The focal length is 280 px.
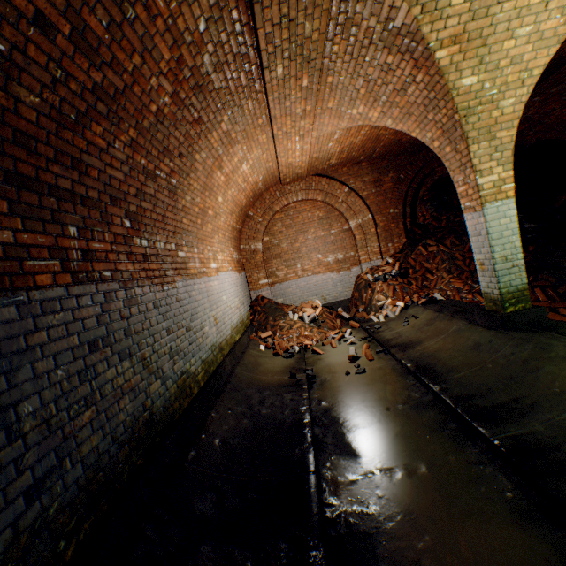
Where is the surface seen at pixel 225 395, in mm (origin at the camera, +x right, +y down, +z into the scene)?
(-872, 1698, 4262)

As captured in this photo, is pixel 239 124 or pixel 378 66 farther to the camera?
pixel 239 124

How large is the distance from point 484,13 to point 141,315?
506 cm

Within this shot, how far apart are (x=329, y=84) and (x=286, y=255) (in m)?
5.79

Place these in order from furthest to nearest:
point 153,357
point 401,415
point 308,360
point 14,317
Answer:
1. point 308,360
2. point 401,415
3. point 153,357
4. point 14,317

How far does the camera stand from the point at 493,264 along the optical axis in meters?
4.20

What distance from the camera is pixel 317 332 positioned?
25.5 ft

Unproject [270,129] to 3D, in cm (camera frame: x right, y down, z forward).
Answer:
(-25, -303, 560)

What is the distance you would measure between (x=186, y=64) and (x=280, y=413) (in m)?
4.42

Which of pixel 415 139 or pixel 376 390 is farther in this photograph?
pixel 415 139

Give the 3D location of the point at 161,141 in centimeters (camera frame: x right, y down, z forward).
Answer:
(-148, -172, 345)

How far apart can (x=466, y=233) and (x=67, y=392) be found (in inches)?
348

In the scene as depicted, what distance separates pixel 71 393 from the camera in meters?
1.96

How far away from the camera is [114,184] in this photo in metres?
2.81

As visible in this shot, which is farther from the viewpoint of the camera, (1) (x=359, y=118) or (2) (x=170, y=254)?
(1) (x=359, y=118)

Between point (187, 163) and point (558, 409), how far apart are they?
17.3 ft

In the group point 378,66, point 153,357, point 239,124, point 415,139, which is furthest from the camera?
point 415,139

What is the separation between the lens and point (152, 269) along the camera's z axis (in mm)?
3412

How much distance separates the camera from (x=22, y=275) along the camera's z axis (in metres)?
1.78

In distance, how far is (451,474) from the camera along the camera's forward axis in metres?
2.51

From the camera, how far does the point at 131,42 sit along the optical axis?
2.43m

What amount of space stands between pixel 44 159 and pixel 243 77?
2926mm

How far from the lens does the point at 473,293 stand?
6.54 meters
